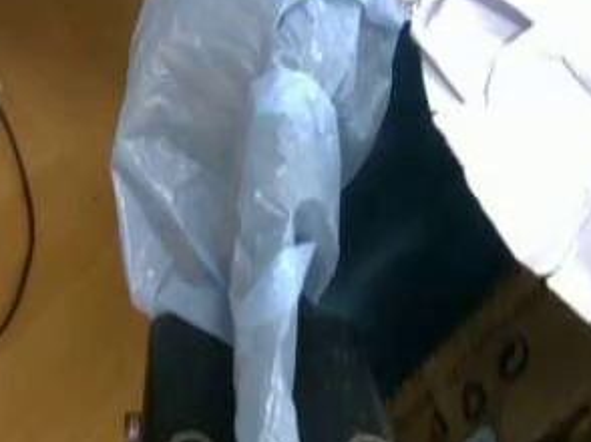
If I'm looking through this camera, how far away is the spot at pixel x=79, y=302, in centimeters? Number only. 88.6
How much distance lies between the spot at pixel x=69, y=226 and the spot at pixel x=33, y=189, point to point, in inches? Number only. 2.6
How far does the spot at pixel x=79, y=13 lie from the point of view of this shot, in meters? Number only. 1.072
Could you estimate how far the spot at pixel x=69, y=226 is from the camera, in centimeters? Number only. 92.1
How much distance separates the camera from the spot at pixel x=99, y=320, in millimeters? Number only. 895
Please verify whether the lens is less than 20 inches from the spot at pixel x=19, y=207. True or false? false
